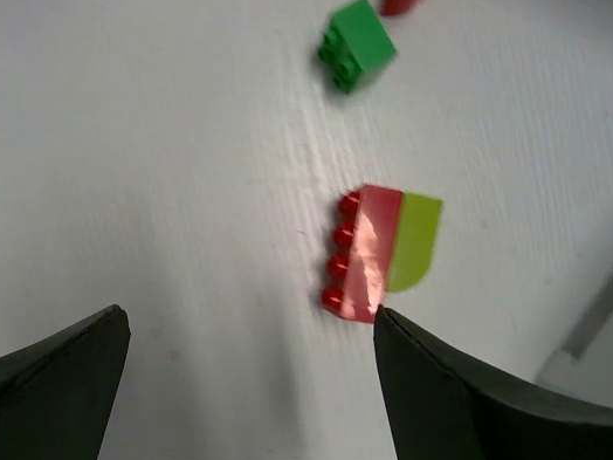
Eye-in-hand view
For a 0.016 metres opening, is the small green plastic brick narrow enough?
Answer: nope
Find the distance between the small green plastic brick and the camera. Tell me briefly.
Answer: I'd say 0.210 metres.
